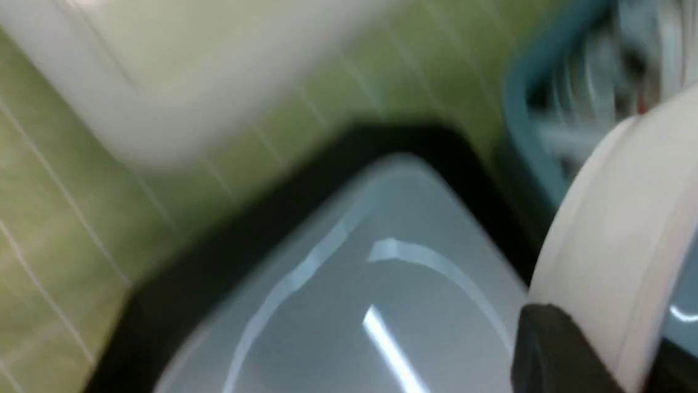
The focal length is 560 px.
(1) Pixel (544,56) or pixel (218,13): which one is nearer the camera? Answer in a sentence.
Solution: Pixel (544,56) sits closer.
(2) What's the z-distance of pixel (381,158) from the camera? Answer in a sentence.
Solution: The depth is 37.6 cm.
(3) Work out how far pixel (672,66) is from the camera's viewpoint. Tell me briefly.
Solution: Roughly 37.4 cm.
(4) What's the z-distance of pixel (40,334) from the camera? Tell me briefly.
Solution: Depth: 33.5 cm.
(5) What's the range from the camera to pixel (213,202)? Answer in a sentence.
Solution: Its depth is about 36.3 cm.
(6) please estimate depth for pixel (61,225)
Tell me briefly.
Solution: 34.4 cm from the camera.
